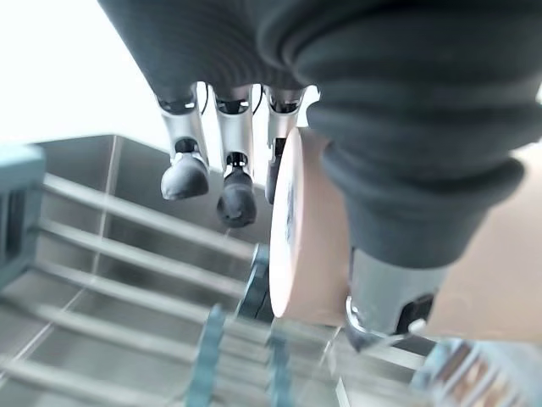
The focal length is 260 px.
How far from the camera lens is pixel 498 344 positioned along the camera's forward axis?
0.716 feet

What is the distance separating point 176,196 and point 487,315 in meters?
0.142

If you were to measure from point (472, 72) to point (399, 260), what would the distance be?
0.152ft

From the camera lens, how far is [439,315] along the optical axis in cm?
10.8

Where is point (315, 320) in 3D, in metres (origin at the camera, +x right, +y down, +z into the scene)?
(0.016, 0.042, 0.111)

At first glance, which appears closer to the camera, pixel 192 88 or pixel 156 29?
pixel 156 29

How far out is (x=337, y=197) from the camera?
0.097 meters

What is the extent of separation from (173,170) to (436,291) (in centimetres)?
12.5

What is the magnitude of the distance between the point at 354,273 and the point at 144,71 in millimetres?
97

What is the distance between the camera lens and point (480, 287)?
10.0 centimetres

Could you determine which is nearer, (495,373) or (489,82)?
(489,82)

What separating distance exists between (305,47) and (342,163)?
1.03 inches

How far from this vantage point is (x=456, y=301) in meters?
0.106

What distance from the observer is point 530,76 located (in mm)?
45

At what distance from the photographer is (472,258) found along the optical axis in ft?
0.313

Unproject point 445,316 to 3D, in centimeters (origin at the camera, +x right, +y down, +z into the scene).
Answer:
(6.8, 4.0, 10.8)

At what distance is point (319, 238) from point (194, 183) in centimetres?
7.2

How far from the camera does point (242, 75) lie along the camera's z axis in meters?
0.084

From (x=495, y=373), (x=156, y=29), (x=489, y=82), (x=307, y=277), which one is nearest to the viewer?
(x=489, y=82)

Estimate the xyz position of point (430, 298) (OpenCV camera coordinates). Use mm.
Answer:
(50, 26, 87)

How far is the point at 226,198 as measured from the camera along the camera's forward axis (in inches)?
5.69

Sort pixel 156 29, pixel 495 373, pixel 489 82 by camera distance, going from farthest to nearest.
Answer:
pixel 495 373
pixel 156 29
pixel 489 82

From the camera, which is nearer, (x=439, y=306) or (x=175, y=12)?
(x=175, y=12)
